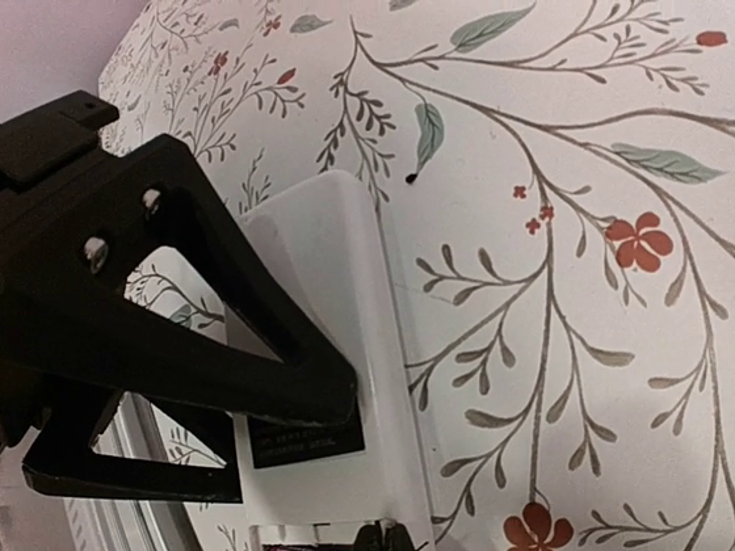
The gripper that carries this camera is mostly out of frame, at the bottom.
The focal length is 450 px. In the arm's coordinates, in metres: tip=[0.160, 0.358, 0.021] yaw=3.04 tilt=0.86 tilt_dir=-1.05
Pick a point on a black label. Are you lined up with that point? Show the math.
Black label: pixel (276, 445)
Going straight down, the gripper lands at: (418, 525)
Gap right in the picture ≈ -0.031 m
Gap up in the picture ≈ 0.022 m
Picture right, in the arm's axes = (cos(yaw), sin(yaw)) = (cos(3.04), sin(3.04)) = (-0.995, 0.101)
Picture up, in the arm's axes = (-sin(yaw), cos(yaw)) = (-0.101, -0.995)
Move = gap right × picture right + gap up × picture up = -0.031 × (-0.995, 0.101) + 0.022 × (-0.101, -0.995) = (0.029, -0.025) m
Goal = tip + move = (0.160, 0.358) + (0.029, -0.025) = (0.189, 0.333) m
Length of the move = √(0.029² + (-0.025)²) = 0.038 m
Lined up (within 0.02 m)? 0.038 ≥ 0.02, so no
